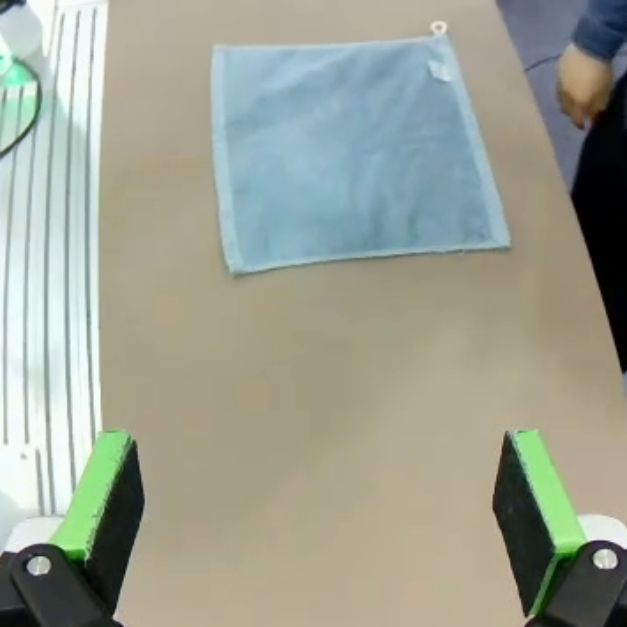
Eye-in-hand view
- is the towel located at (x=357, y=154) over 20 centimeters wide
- Yes.
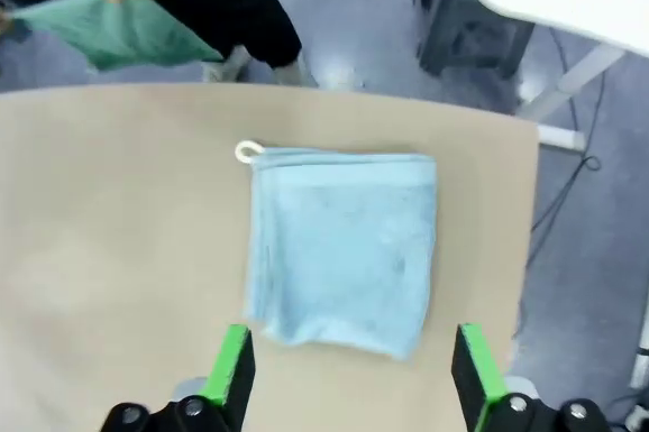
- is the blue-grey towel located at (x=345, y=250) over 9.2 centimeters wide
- Yes.
